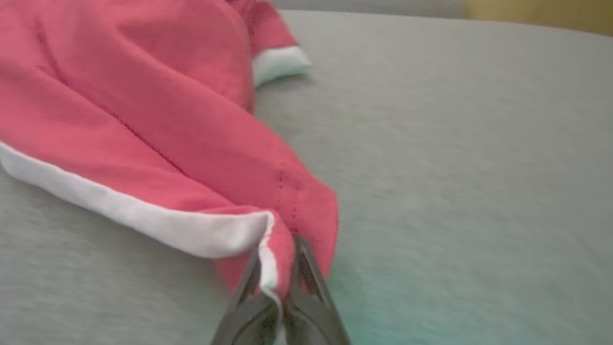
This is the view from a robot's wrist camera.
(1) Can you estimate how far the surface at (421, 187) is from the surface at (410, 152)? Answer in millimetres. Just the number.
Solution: 23
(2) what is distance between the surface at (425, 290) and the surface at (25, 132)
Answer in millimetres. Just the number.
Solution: 161
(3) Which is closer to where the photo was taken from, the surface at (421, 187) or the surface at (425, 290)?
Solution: surface at (425, 290)
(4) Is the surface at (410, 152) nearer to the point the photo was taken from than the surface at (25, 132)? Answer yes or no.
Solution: no
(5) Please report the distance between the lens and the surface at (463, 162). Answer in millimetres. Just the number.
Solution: 172
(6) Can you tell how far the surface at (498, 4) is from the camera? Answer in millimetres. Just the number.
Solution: 492
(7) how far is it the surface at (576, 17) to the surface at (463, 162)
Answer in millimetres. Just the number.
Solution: 430
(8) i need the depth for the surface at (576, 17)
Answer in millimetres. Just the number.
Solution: 472
